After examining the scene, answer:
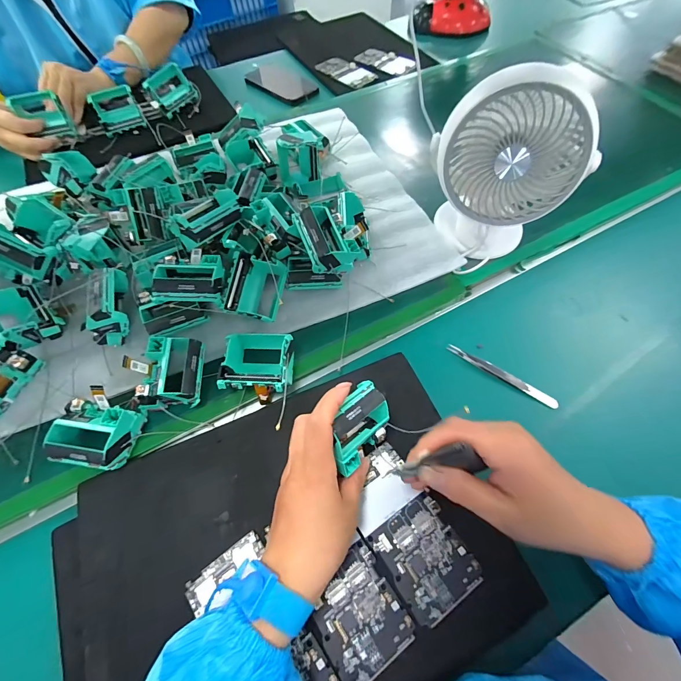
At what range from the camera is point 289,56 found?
0.754 meters

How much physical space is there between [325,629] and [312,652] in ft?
0.056

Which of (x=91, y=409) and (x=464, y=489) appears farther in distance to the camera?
(x=91, y=409)

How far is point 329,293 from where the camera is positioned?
1.365 ft

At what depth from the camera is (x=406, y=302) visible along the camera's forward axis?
42.4cm

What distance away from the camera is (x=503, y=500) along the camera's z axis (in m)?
0.222

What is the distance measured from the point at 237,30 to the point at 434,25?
67.5 cm

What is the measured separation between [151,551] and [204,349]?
18.8 cm

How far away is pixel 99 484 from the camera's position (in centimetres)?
32.5

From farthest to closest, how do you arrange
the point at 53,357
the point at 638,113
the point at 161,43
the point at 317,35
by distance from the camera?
1. the point at 317,35
2. the point at 161,43
3. the point at 638,113
4. the point at 53,357

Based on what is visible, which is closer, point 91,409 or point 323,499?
point 323,499

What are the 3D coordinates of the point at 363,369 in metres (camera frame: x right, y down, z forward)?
(0.026, 0.033, 0.386)

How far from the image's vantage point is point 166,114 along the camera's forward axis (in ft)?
1.995

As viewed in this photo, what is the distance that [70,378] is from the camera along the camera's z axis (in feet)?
1.242

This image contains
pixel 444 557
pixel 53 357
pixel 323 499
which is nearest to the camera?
pixel 323 499

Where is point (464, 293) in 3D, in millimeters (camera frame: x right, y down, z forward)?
(156, -58, 433)

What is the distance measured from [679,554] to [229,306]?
412 mm

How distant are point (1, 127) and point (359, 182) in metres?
0.546

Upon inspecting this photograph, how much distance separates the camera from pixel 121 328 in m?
0.378

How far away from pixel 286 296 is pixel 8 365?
0.966 ft

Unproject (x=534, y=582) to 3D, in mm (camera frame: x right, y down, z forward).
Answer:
(158, 198, 282)

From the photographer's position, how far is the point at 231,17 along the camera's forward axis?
3.517 ft

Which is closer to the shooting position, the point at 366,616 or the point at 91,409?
the point at 366,616
